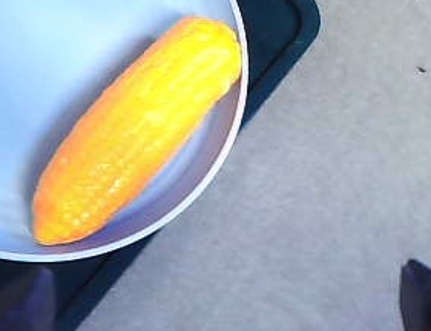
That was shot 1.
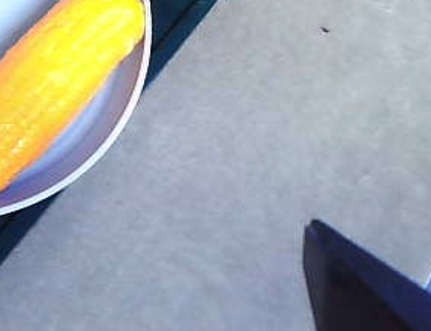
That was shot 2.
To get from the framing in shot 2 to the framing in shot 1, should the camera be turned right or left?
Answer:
left
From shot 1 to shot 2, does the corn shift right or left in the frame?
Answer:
left
